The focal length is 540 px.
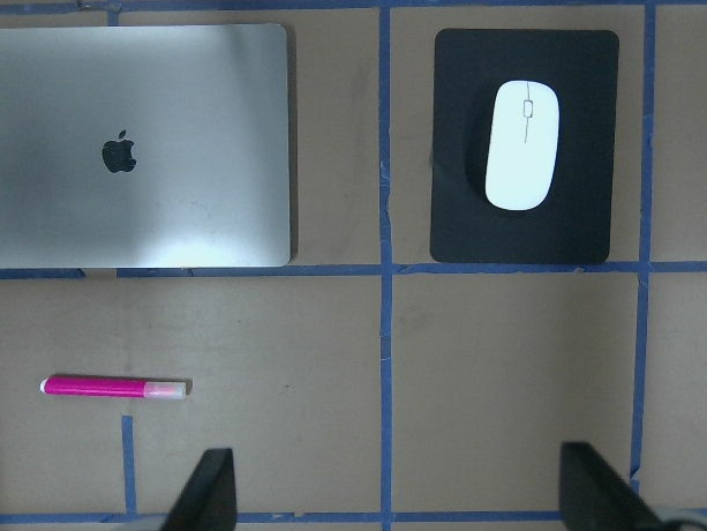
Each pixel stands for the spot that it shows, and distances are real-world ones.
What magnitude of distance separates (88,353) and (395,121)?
361 millimetres

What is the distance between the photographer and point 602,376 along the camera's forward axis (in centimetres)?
50.9

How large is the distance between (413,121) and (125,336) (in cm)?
33.6

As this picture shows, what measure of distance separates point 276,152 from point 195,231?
103 mm

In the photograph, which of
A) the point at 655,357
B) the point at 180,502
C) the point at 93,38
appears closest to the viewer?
the point at 180,502

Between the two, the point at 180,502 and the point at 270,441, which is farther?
the point at 270,441

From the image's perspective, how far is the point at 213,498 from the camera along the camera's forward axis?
0.125 meters

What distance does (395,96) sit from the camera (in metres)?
0.486

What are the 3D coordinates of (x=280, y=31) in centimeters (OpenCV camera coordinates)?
(-6.4, -20.6, 47.3)

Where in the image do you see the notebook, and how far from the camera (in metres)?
(133, 57), 0.477 metres

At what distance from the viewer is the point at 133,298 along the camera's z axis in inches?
19.86

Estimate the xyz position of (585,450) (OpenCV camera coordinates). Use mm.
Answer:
(60, 48, 138)

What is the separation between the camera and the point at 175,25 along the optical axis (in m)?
0.479

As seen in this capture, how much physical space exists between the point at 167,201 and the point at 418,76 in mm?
253

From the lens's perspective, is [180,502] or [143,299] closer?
[180,502]

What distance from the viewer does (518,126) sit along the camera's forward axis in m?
0.465

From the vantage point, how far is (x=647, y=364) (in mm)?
508

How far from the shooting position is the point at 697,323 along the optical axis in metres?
0.505
